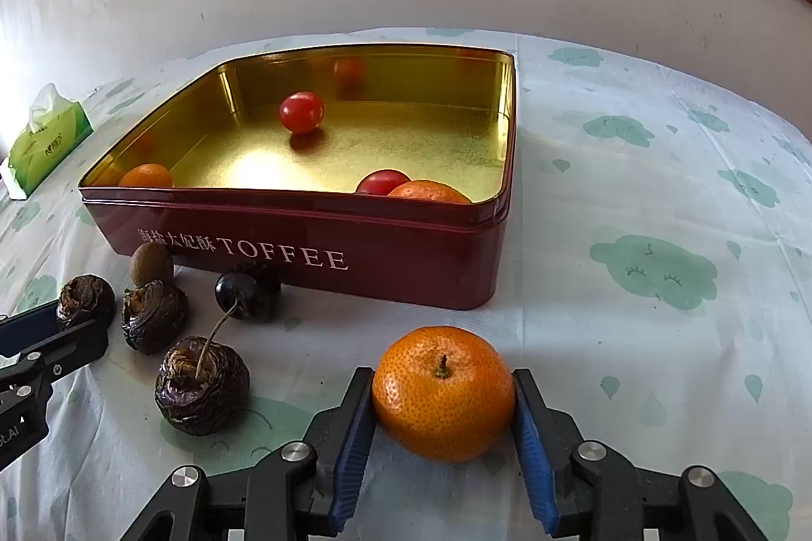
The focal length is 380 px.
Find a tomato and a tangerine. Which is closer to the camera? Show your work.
Tomato: pixel (301, 112), depth: about 22.3 cm
Tangerine: pixel (442, 386), depth: about 9.7 cm
Compare the depths: 9.7 < 22.3
Answer: tangerine
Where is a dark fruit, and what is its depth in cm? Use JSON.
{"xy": [195, 402], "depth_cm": 10.1}
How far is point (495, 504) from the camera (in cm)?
10.3
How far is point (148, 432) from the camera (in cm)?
10.9
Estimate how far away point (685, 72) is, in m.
0.46
